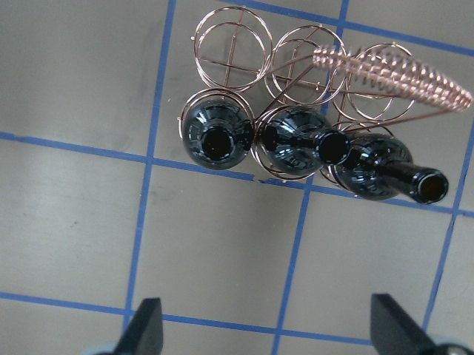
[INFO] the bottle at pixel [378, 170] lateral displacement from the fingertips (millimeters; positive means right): 120
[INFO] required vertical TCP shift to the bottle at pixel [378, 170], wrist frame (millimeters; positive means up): 50
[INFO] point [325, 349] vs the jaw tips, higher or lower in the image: lower
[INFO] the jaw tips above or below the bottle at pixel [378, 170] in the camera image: below
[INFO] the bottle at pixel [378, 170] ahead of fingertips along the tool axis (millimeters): 170
